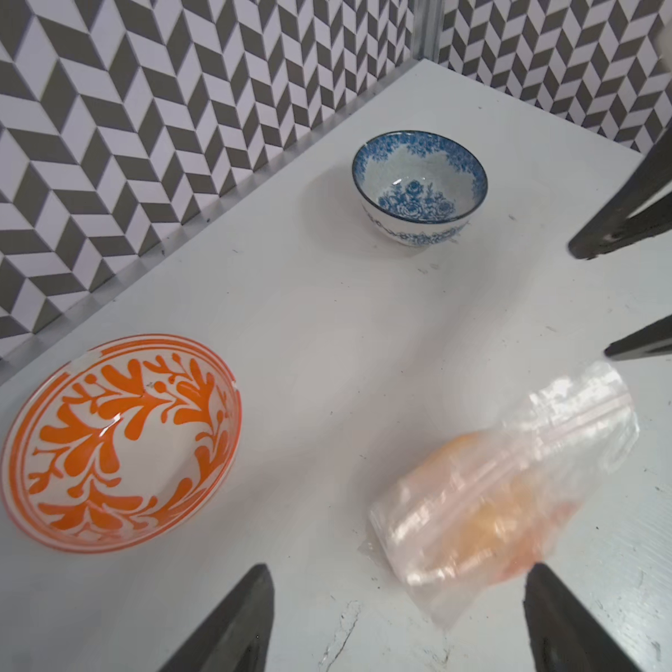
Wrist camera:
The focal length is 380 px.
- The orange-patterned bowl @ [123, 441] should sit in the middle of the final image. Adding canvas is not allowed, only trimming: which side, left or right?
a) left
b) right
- b) right
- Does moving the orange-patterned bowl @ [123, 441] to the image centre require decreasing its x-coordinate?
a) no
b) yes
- a) no
